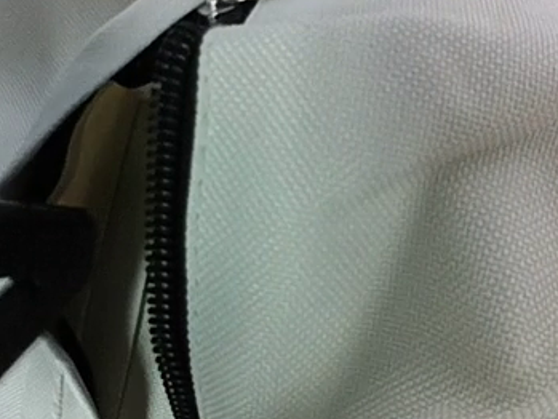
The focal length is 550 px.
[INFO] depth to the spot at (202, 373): 94 millimeters.
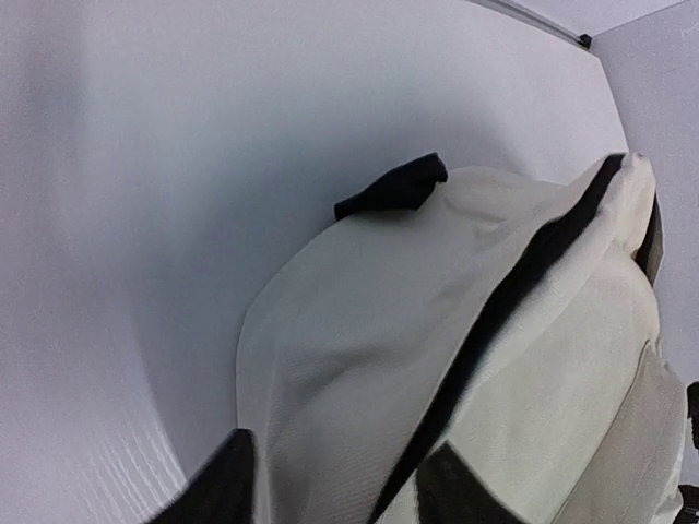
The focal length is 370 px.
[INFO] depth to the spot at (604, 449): 156 millimeters.
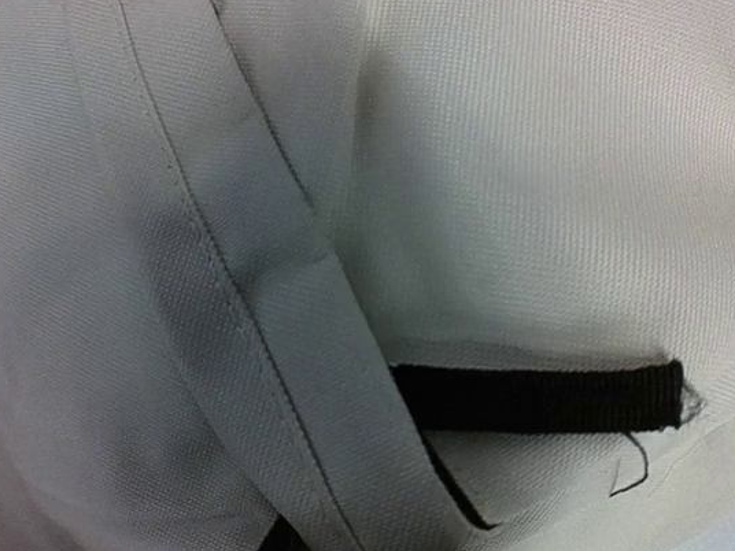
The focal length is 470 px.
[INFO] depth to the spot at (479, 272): 88 millimeters.
